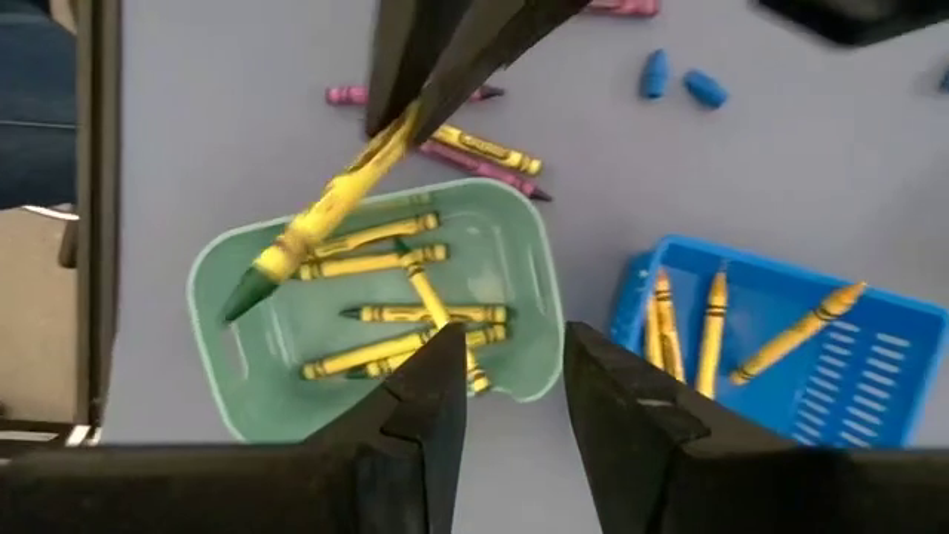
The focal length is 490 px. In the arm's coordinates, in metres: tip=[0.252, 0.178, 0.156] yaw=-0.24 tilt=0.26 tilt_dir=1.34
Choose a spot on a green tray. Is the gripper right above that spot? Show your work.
Green tray: pixel (519, 267)
Going straight down, the gripper lands at: (493, 269)
Gap right in the picture ≈ 0.014 m
Gap up in the picture ≈ 0.001 m
Picture right, in the arm's axes = (cos(yaw), sin(yaw)) = (cos(-0.24), sin(-0.24)) = (0.971, -0.238)
Picture up, in the arm's axes = (-sin(yaw), cos(yaw)) = (0.238, 0.971)
Move = gap right * picture right + gap up * picture up = 0.014 * (0.971, -0.238) + 0.001 * (0.238, 0.971) = (0.014, -0.002) m
Goal = tip + move = (0.252, 0.178) + (0.014, -0.002) = (0.266, 0.176) m
Length of the move = sqrt(0.014^2 + (-0.002)^2) = 0.014 m
Lined up (within 0.02 m)? 0.014 < 0.02, so yes
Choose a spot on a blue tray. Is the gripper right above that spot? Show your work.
Blue tray: pixel (875, 377)
Going straight down, the gripper lands at: (493, 269)
Gap right in the picture ≈ 0.200 m
Gap up in the picture ≈ -0.054 m
Picture right, in the arm's axes = (cos(yaw), sin(yaw)) = (cos(-0.24), sin(-0.24)) = (0.971, -0.238)
Picture up, in the arm's axes = (-sin(yaw), cos(yaw)) = (0.238, 0.971)
Move = gap right * picture right + gap up * picture up = 0.200 * (0.971, -0.238) + (-0.054) * (0.238, 0.971) = (0.181, -0.100) m
Goal = tip + move = (0.252, 0.178) + (0.181, -0.100) = (0.433, 0.078) m
Length of the move = sqrt(0.181^2 + (-0.100)^2) = 0.207 m
Lined up (within 0.02 m)? 0.207 >= 0.02, so no
